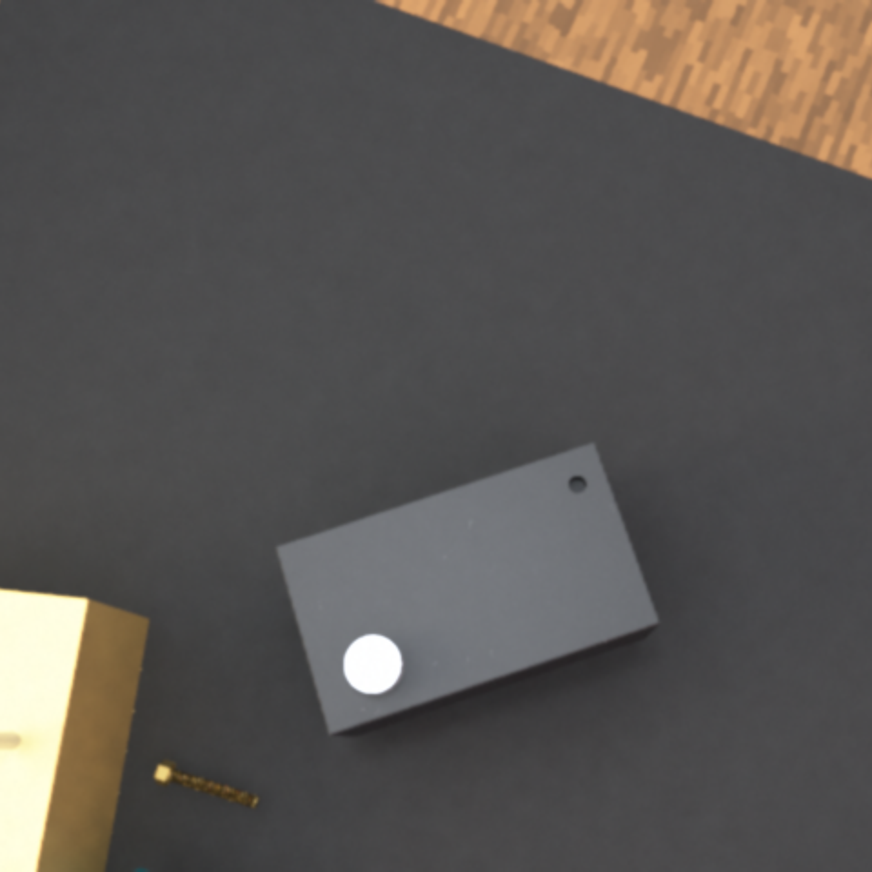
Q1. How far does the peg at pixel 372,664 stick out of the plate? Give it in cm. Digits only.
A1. 1.0

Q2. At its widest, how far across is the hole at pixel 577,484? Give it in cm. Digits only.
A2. 0.6

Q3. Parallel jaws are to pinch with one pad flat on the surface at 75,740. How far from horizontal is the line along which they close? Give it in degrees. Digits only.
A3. 0

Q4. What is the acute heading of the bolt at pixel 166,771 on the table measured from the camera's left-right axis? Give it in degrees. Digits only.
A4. 17

